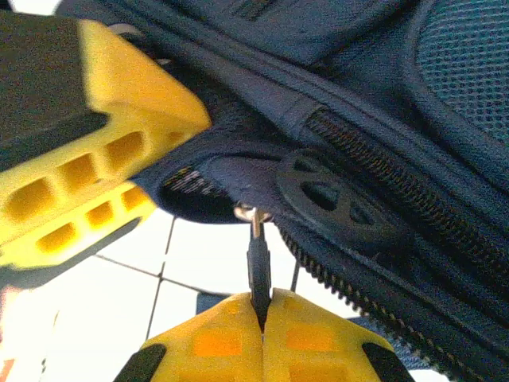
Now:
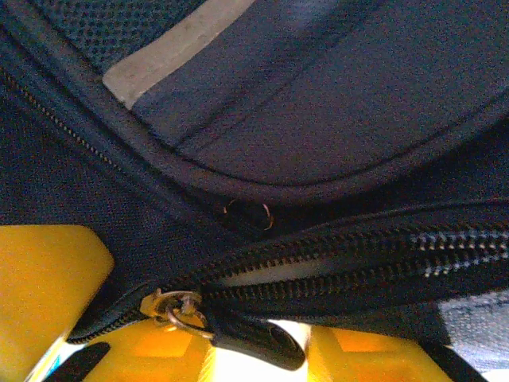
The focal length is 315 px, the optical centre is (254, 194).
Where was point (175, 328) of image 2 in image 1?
moved
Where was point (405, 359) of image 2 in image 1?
on the gripper
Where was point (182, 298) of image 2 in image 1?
moved
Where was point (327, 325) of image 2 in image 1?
on the gripper
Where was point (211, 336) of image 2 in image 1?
on the gripper
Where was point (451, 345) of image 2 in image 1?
on the gripper
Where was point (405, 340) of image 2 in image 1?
on the gripper
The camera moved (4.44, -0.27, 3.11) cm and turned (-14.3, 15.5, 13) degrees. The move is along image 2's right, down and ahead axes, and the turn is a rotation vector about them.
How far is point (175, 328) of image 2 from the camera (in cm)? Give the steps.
Same point in image 1: it moved, so can't triangulate
Depth ≈ 7.1 cm
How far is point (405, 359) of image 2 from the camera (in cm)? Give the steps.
Same point in image 1: it moves with the camera, so can't triangulate
Depth ≈ 5.7 cm
